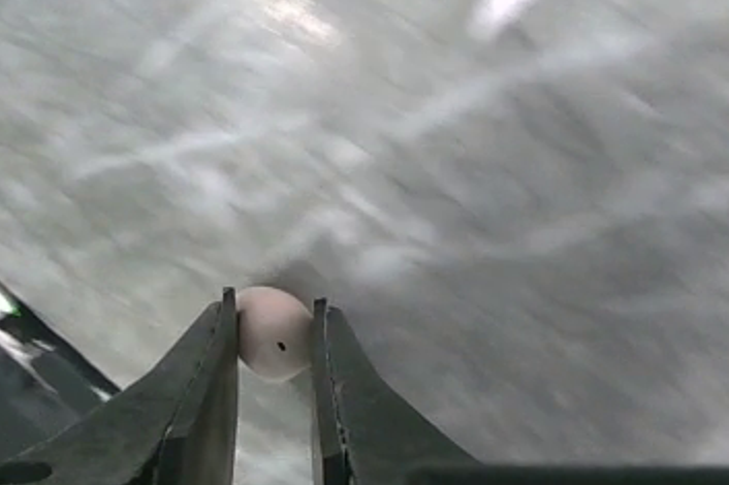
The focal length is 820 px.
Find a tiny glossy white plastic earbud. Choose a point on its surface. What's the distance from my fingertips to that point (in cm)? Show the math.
Where the fingertips would meet: pixel (275, 323), depth ≈ 14.9 cm
Tiny glossy white plastic earbud: pixel (275, 327), depth ≈ 14.8 cm
Forward = object depth - fingertip depth = 14.8 - 14.9 = -0.1 cm
Right of the fingertips ≈ 0.0 cm
Down from the fingertips ≈ 0.1 cm
Distance = √(forward² + right² + down²) = √((-0.1)² + 0.0² + 0.1²) = 0.1 cm
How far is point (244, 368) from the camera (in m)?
0.163
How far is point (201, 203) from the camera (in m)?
0.154
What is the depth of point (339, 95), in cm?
14.1
